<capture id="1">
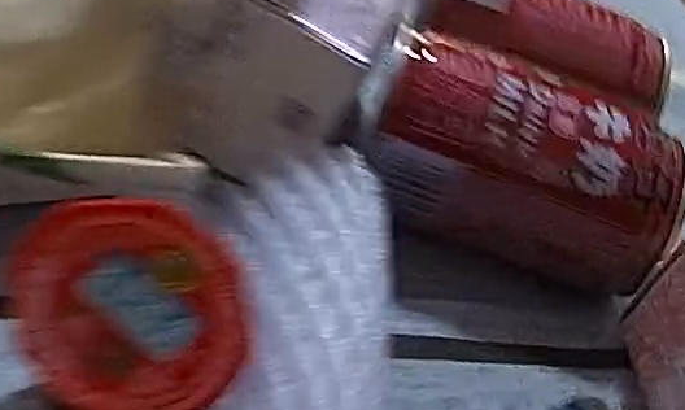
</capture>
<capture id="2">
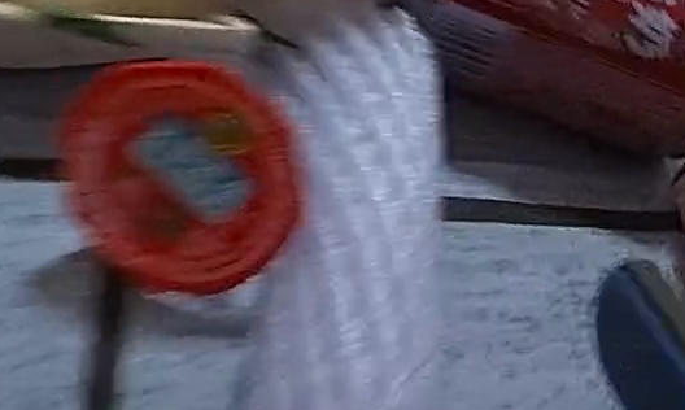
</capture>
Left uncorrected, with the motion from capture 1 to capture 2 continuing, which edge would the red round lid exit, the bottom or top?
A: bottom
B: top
B

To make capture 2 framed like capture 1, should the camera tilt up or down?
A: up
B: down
A

